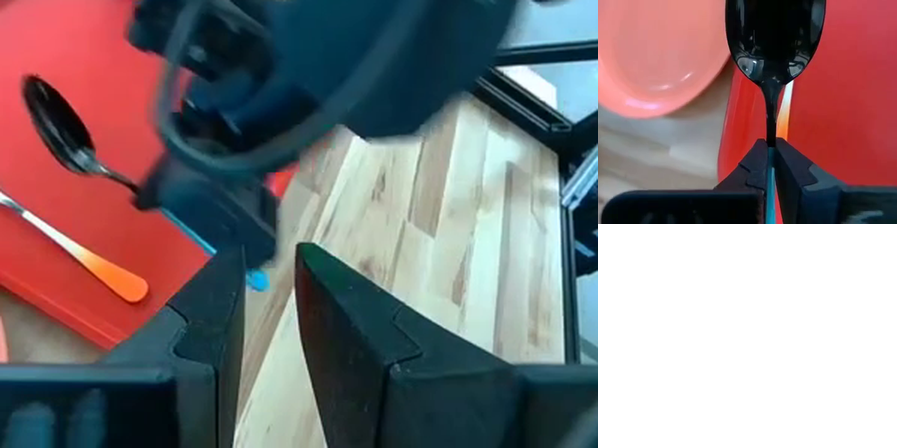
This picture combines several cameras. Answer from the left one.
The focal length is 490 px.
Moving forward 13 cm along where it's aimed, does the hand stay short of the fork at <18, 209>?
Yes
Q: lateral offset of the fork at <18, 209> from the end effector's fingertips. Tell me briefly.
17.3 cm left, approximately.
